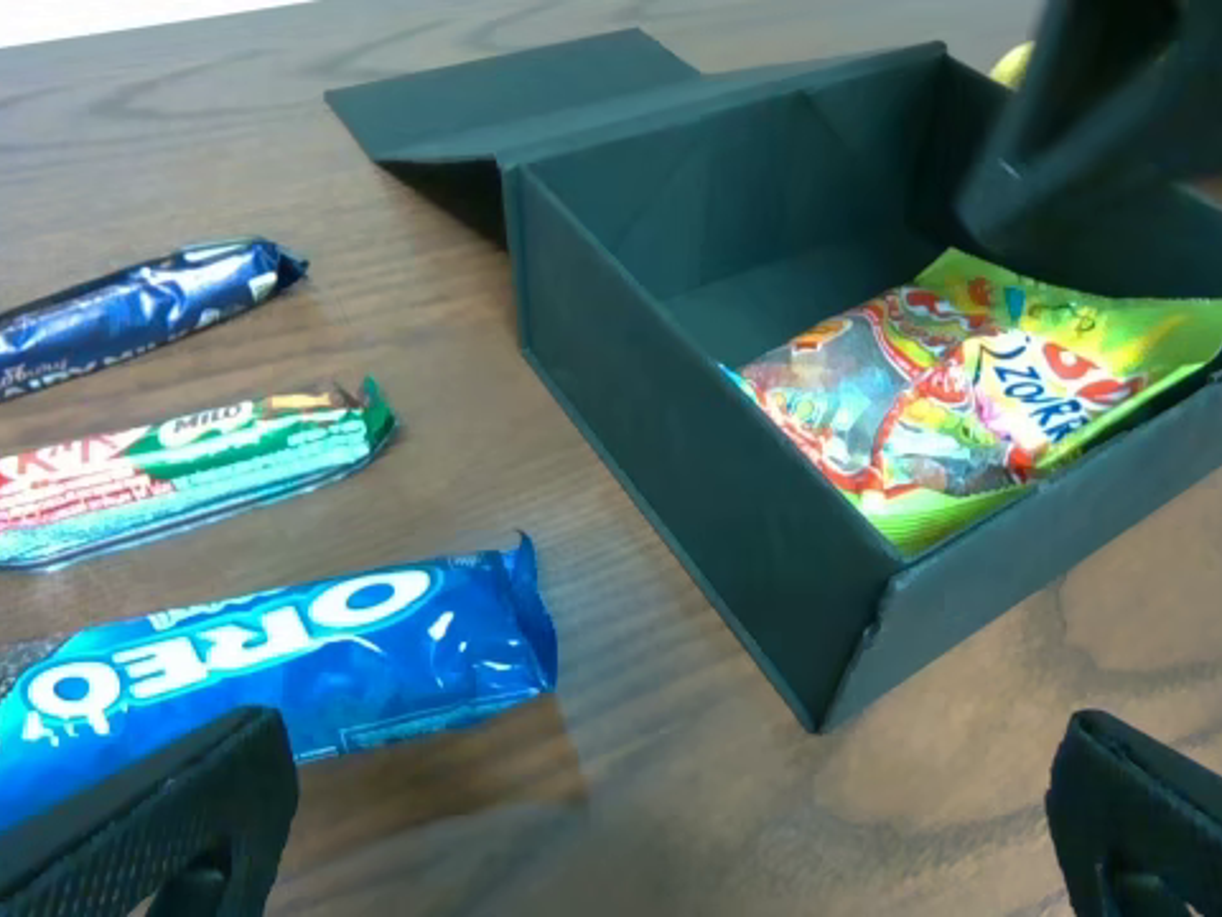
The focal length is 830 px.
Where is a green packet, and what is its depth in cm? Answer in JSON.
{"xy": [80, 497], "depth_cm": 23.7}
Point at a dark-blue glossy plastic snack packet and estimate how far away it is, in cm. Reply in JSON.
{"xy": [108, 319], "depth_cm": 28.9}
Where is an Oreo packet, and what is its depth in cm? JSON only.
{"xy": [390, 650], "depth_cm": 19.7}
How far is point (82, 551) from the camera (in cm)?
24.7
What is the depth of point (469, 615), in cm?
20.6
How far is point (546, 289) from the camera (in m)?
0.272
